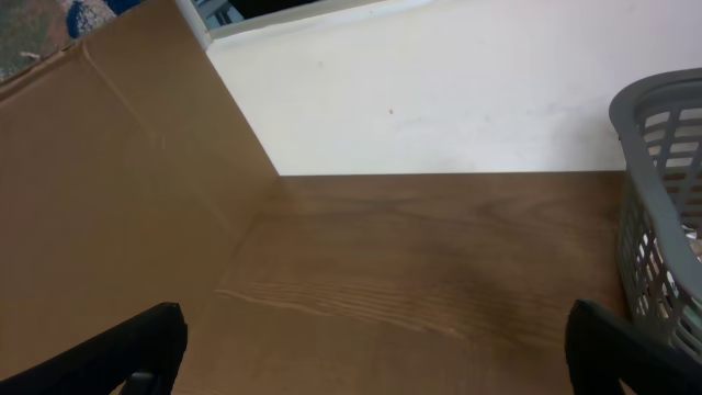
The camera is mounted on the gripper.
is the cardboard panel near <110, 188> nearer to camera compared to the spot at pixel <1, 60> Nope
